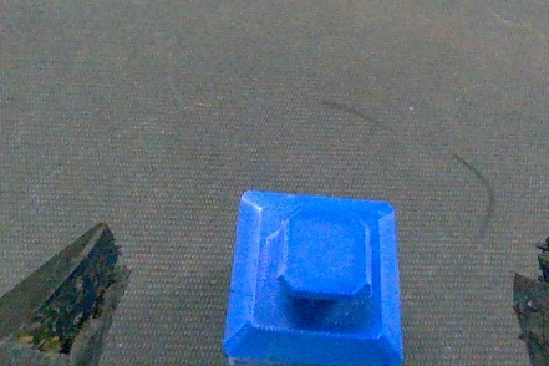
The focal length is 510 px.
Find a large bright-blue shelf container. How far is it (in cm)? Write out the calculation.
Location: (313, 318)
Endpoints: (230, 285), (400, 300)
Size in pixels = √((400 - 230)² + (300 - 285)²) = 171 px
Actual size ≈ 4.4 cm
Distance = focal length × actual size / size in pixels = 510 × 4.4 / 171 = 13.1 cm
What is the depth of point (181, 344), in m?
0.188
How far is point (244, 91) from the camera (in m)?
0.258
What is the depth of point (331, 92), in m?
0.262
